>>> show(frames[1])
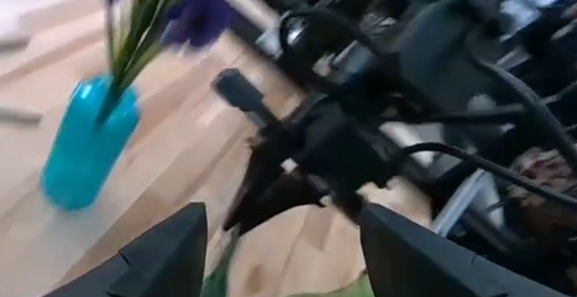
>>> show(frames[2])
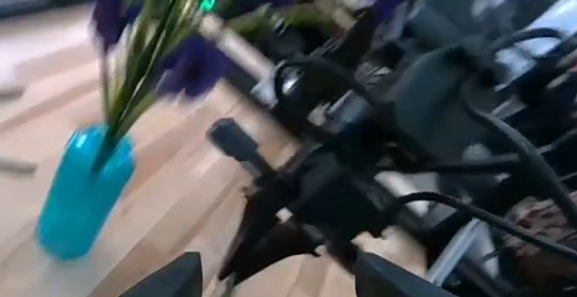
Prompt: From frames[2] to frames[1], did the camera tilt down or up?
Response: Down.

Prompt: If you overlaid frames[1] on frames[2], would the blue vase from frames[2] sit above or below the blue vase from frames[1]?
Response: Below.

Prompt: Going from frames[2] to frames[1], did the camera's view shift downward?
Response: Yes.

